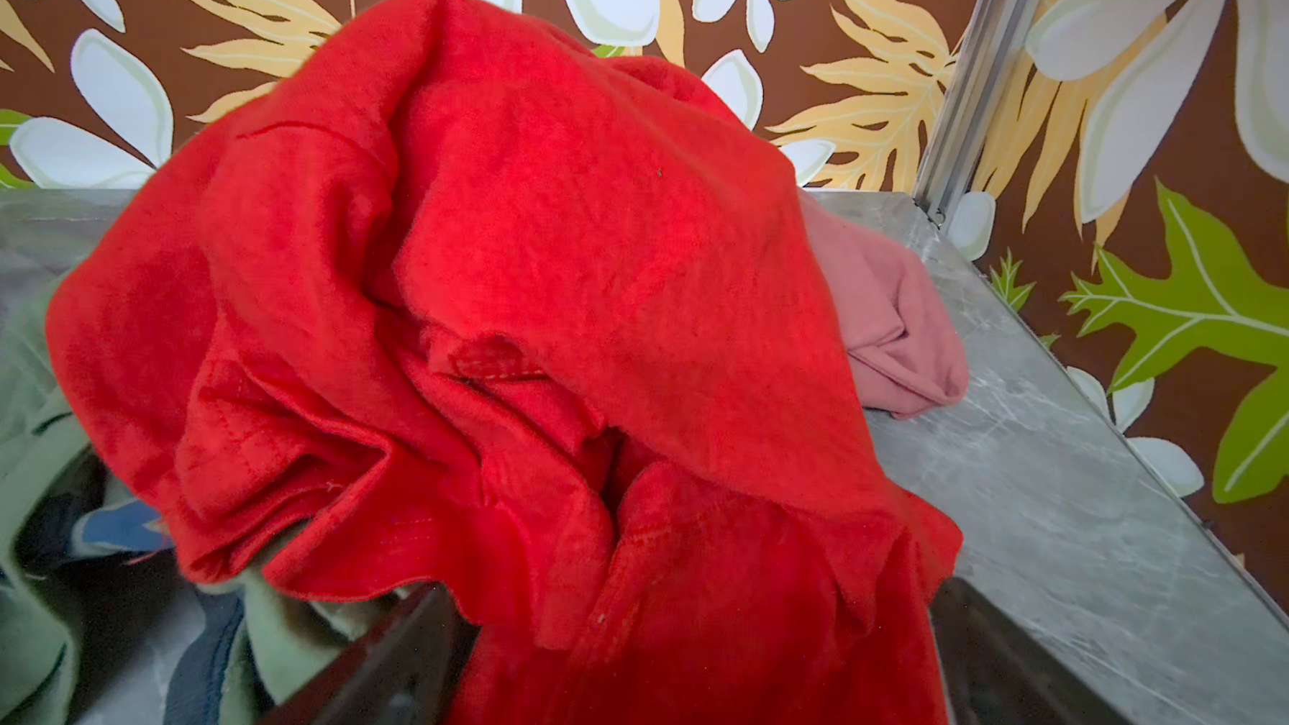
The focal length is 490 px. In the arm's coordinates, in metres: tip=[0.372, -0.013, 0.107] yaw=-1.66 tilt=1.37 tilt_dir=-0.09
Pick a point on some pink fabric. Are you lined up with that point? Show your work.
Pink fabric: pixel (896, 318)
Going straight down, the gripper lands at: (676, 709)
Error right in the picture ≈ 0.108 m
Error up in the picture ≈ 0.151 m
Picture right, in the arm's axes = (cos(yaw), sin(yaw)) = (cos(-1.66), sin(-1.66)) = (-0.089, -0.996)
Picture up, in the arm's axes = (-sin(yaw), cos(yaw)) = (0.996, -0.089)
Move = error right × picture right + error up × picture up = 0.108 × (-0.089, -0.996) + 0.151 × (0.996, -0.089) = (0.141, -0.121) m
Goal = tip + move = (0.372, -0.013) + (0.141, -0.121) = (0.513, -0.134) m
Length of the move = √(0.141² + (-0.121)²) = 0.186 m
Lined up (within 0.02 m)? 0.186 ≥ 0.02, so no
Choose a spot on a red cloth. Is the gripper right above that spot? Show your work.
Red cloth: pixel (559, 237)
Going straight down, the gripper lands at: (676, 709)
Error right in the picture ≈ -0.032 m
Error up in the picture ≈ 0.063 m
Picture right, in the arm's axes = (cos(yaw), sin(yaw)) = (cos(-1.66), sin(-1.66)) = (-0.089, -0.996)
Picture up, in the arm's axes = (-sin(yaw), cos(yaw)) = (0.996, -0.089)
Move = error right × picture right + error up × picture up = -0.032 × (-0.089, -0.996) + 0.063 × (0.996, -0.089) = (0.066, 0.026) m
Goal = tip + move = (0.372, -0.013) + (0.066, 0.026) = (0.438, 0.013) m
Length of the move = √(0.066² + 0.026²) = 0.071 m
Lined up (within 0.02 m)? 0.071 ≥ 0.02, so no
